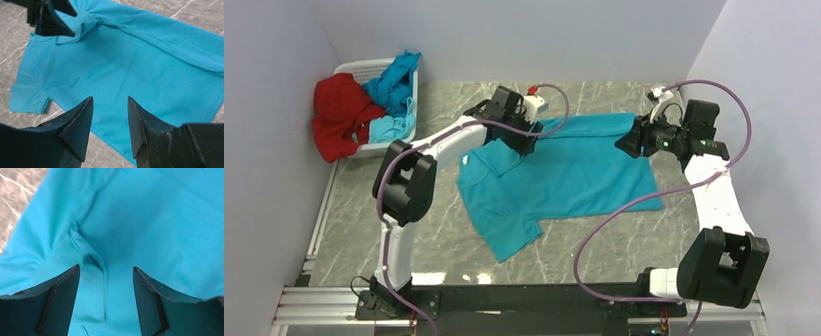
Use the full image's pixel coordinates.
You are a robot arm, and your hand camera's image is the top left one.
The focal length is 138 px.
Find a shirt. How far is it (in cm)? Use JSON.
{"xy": [133, 69], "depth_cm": 35.5}
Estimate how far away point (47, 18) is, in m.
0.268
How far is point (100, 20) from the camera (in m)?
0.404
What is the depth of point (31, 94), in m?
0.412
